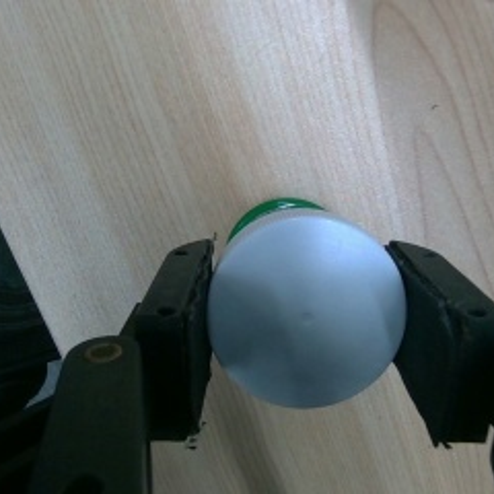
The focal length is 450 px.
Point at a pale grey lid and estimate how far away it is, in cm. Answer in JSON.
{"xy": [305, 324], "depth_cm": 8.1}
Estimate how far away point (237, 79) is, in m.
0.13
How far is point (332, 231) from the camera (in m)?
0.08
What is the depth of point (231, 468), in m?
0.15
